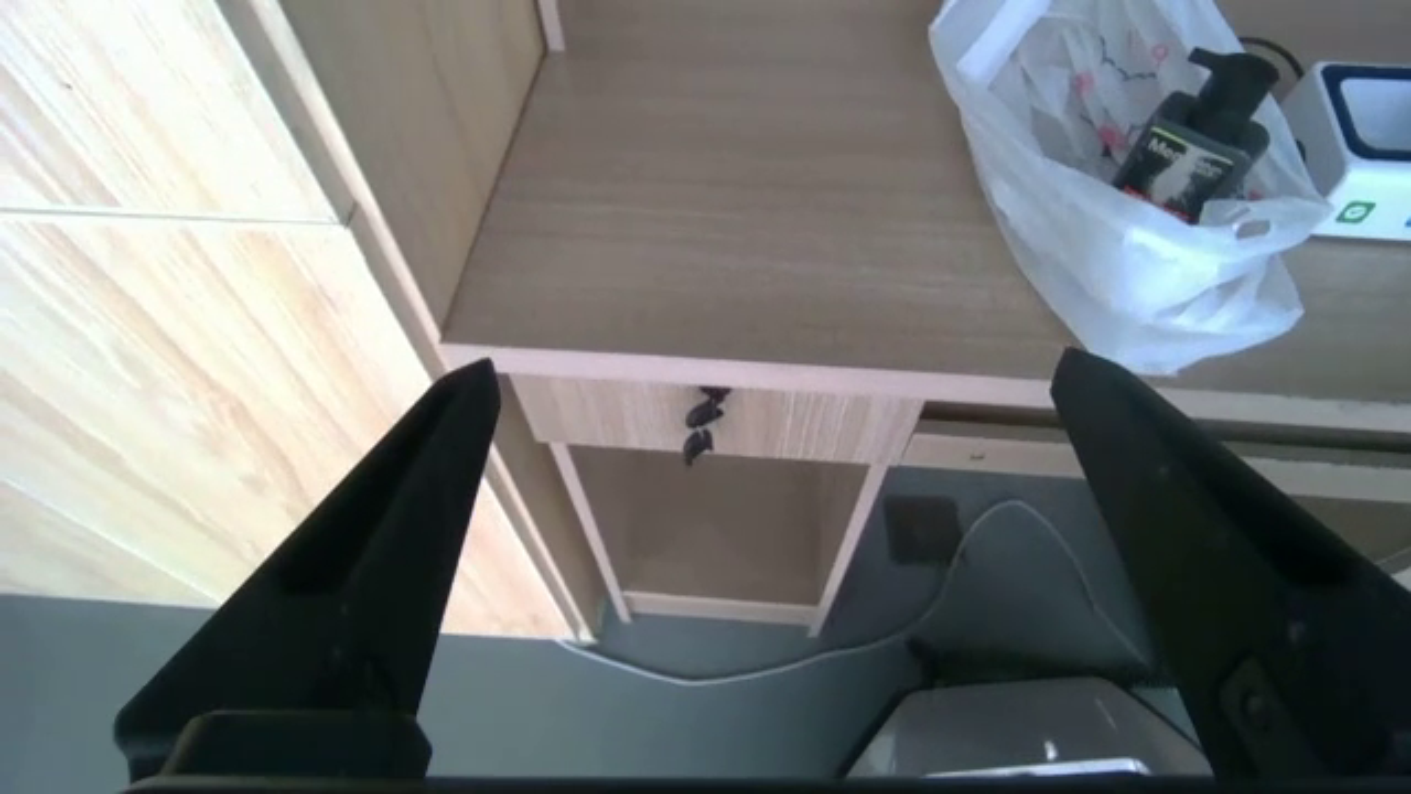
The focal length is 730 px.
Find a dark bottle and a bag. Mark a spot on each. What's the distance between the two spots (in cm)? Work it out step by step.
Dark bottle: at (1198, 151), depth ≈ 43.0 cm
Bag: at (1169, 290), depth ≈ 38.5 cm
Gap across the image ≈ 10.1 cm
Depth gap = 43.0 - 38.5 = 4.5 cm
Distance = √(gap across the image² + depth gap²) = √(10.1² + 4.5²) = 11.1 cm
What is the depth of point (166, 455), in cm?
59.1
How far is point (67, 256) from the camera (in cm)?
39.3
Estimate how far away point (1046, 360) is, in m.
0.455
